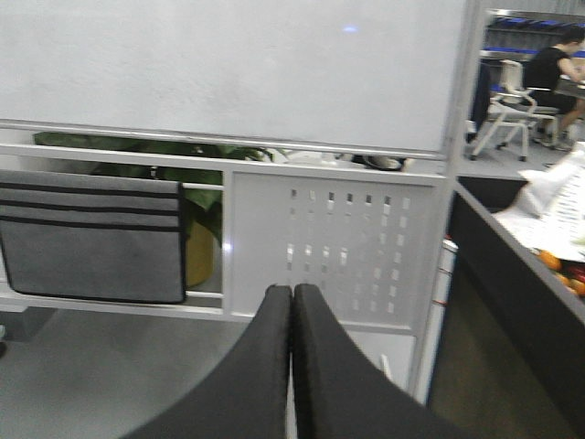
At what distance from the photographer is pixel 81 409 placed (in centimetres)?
127.4

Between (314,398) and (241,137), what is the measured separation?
0.85 m

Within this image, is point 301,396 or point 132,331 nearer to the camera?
point 301,396

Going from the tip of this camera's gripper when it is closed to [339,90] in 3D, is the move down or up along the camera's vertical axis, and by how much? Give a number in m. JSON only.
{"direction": "up", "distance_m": 0.251}

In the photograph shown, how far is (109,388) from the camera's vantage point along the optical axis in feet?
4.45

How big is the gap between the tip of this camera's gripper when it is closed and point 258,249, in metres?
0.87

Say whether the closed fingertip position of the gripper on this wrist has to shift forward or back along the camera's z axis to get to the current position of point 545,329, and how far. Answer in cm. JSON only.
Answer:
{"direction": "forward", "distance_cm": 48.4}

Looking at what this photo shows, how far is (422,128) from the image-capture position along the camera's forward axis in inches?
34.69

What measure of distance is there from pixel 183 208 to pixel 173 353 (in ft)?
2.52

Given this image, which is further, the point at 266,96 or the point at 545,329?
the point at 266,96

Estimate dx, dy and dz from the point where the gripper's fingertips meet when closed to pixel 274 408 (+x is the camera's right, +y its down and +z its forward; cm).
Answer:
(-0.3, -0.1, -5.5)

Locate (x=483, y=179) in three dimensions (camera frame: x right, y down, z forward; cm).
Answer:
(43.8, -5.9, 104.1)

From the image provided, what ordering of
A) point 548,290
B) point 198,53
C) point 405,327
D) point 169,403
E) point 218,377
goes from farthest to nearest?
point 169,403, point 405,327, point 198,53, point 548,290, point 218,377

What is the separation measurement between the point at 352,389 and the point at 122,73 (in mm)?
907

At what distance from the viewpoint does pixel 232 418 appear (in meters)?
0.06

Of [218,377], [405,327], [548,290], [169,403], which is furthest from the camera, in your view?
[169,403]

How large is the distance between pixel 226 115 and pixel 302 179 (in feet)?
0.65

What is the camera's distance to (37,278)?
1022 mm

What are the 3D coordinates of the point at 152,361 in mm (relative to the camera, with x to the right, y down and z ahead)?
(-455, 509, 1477)

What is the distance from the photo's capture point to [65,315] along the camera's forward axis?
1.68 meters

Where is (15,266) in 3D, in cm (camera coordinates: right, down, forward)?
(-61.8, 13.6, 101.4)

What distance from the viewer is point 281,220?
960 mm

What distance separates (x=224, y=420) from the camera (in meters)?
0.06

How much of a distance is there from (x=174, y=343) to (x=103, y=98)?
3.206 feet

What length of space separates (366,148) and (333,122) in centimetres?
8.6

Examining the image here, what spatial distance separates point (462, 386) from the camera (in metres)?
1.03

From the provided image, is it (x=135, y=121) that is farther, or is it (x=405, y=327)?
(x=405, y=327)
